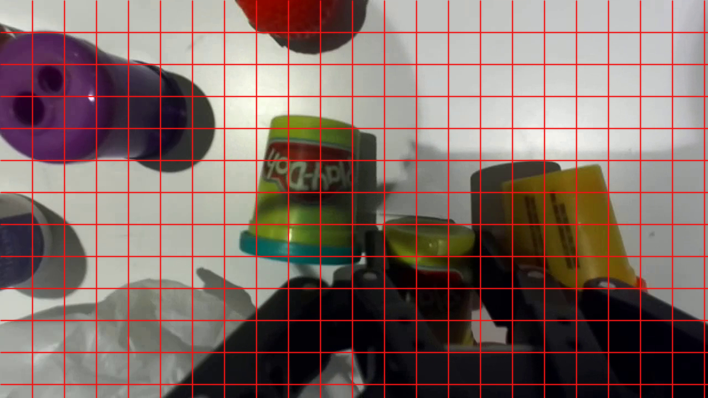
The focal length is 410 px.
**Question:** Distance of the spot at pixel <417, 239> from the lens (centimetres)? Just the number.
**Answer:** 14.6

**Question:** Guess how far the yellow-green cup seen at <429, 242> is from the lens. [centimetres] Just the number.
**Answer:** 14.5

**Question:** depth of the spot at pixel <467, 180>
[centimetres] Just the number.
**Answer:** 19.0

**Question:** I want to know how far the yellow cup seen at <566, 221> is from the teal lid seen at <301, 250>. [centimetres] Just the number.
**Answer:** 9.9

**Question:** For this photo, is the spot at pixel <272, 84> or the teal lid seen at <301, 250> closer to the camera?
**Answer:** teal lid seen at <301, 250>

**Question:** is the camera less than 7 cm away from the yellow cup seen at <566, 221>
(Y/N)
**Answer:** N

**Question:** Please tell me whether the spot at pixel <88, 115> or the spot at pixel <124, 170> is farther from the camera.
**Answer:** spot at pixel <124, 170>

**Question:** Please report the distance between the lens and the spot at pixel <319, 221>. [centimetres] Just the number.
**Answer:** 15.1

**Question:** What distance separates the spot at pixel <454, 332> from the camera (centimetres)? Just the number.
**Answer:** 14.8

